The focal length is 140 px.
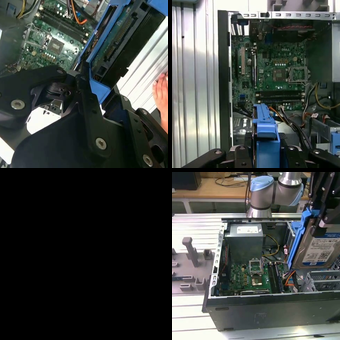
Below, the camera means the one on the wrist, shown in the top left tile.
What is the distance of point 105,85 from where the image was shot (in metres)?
0.12

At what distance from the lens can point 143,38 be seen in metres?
0.11

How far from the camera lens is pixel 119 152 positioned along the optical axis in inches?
2.91

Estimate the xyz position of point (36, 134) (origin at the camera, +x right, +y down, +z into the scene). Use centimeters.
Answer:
(-2.2, 2.4, 6.5)

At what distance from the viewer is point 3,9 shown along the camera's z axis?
40.5cm

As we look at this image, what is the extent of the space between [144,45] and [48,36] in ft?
1.21

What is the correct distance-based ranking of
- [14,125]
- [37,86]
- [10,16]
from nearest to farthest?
[14,125], [37,86], [10,16]

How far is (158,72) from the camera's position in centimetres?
48.3

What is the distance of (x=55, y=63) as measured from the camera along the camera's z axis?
472 millimetres

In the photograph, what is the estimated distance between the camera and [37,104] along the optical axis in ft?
0.34

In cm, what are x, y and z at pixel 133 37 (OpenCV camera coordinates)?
(4.1, -3.8, 11.1)

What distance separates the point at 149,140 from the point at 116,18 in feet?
0.36

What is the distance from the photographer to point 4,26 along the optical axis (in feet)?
1.01

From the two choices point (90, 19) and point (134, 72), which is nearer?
point (90, 19)

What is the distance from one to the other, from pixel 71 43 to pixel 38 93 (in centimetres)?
36.2

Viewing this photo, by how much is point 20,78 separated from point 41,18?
14.46 inches

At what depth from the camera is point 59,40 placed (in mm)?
433

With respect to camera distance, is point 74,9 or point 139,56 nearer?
point 74,9

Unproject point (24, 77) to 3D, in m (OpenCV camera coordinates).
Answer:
(-0.038, -0.004, 0.090)

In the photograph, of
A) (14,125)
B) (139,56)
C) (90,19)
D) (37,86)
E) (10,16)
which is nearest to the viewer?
(14,125)

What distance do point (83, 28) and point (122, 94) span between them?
0.940 feet

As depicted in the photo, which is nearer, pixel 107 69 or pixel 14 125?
pixel 14 125

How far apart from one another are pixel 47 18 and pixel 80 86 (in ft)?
1.19
